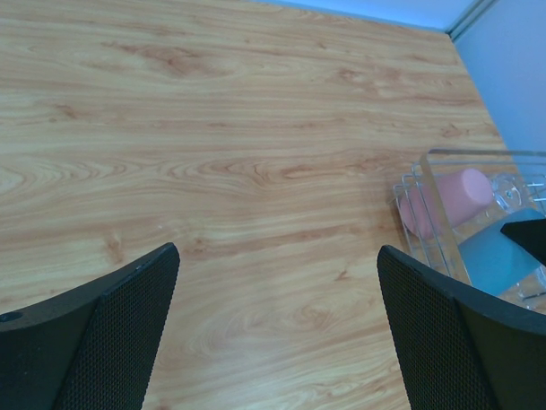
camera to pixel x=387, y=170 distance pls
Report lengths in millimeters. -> 579 millimeters.
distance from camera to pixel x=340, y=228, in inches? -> 19.6 inches.
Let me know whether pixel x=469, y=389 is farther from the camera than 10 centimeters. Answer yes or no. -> No.
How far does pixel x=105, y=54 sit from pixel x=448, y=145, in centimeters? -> 60.3 centimeters.
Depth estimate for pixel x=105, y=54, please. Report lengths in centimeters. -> 46.9 centimeters.
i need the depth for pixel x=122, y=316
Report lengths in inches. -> 3.8 inches.
